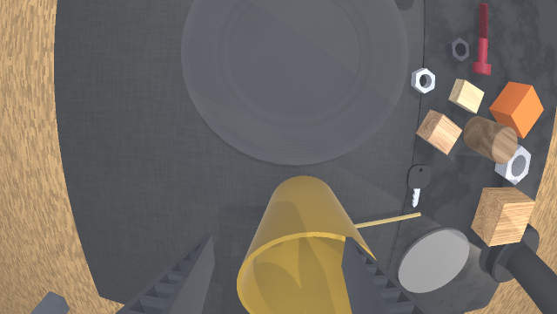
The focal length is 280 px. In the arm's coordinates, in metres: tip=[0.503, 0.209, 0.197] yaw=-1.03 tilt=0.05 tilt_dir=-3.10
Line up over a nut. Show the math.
Nut: at (429, 80)
Spot straight below the gripper: (284, 162)
Offset right in the picture ≈ 0.127 m
Offset up in the picture ≈ 0.083 m
Picture right, in the arm's axes = (cos(yaw), sin(yaw)) = (cos(-1.03), sin(-1.03)) = (0.515, -0.857)
Picture up, in the arm's axes = (-sin(yaw), cos(yaw)) = (0.857, 0.515)
Move = offset right × picture right + offset up × picture up = 0.127 × (0.515, -0.857) + 0.083 × (0.857, 0.515) = (0.137, -0.066) m
Target = tip + move = (0.503, 0.209) + (0.137, -0.066) = (0.640, 0.143) m
Length of the move = √(0.137² + (-0.066)²) = 0.152 m
Lined up already (within 0.02 m)? 0.152 ≥ 0.02, so no
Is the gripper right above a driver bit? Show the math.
Driver bit: at (387, 220)
Spot straight below the gripper: (284, 162)
Offset right in the picture ≈ 0.107 m
Offset up in the picture ≈ -0.057 m
Picture right, in the arm's axes = (cos(yaw), sin(yaw)) = (cos(-1.03), sin(-1.03)) = (0.515, -0.857)
Picture up, in the arm's axes = (-sin(yaw), cos(yaw)) = (0.857, 0.515)
Move = offset right × picture right + offset up × picture up = 0.107 × (0.515, -0.857) + (-0.057) × (0.857, 0.515) = (0.006, -0.121) m
Target = tip + move = (0.503, 0.209) + (0.006, -0.121) = (0.509, 0.088) m
Length of the move = √(0.006² + (-0.121)²) = 0.121 m
Lined up (within 0.02 m)? 0.121 ≥ 0.02, so no
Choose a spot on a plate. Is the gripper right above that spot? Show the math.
Plate: at (294, 73)
Spot straight below the gripper: (284, 162)
Offset right in the picture ≈ 0.007 m
Offset up in the picture ≈ 0.080 m
Picture right, in the arm's axes = (cos(yaw), sin(yaw)) = (cos(-1.03), sin(-1.03)) = (0.515, -0.857)
Picture up, in the arm's axes = (-sin(yaw), cos(yaw)) = (0.857, 0.515)
Move = offset right × picture right + offset up × picture up = 0.007 × (0.515, -0.857) + 0.080 × (0.857, 0.515) = (0.072, 0.035) m
Target = tip + move = (0.503, 0.209) + (0.072, 0.035) = (0.575, 0.244) m
Length of the move = √(0.072² + 0.035²) = 0.080 m
Lined up (within 0.02 m)? 0.080 ≥ 0.02, so no
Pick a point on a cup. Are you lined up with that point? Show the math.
Cup: at (300, 261)
Spot straight below the gripper: (284, 162)
Offset right in the picture ≈ 0.017 m
Offset up in the picture ≈ -0.078 m
Picture right, in the arm's axes = (cos(yaw), sin(yaw)) = (cos(-1.03), sin(-1.03)) = (0.515, -0.857)
Picture up, in the arm's axes = (-sin(yaw), cos(yaw)) = (0.857, 0.515)
Move = offset right × picture right + offset up × picture up = 0.017 × (0.515, -0.857) + (-0.078) × (0.857, 0.515) = (-0.058, -0.055) m
Target = tip + move = (0.503, 0.209) + (-0.058, -0.055) = (0.445, 0.154) m
Length of the move = √((-0.058)² + (-0.055)²) = 0.080 m
Lined up (within 0.02 m)? 0.080 ≥ 0.02, so no
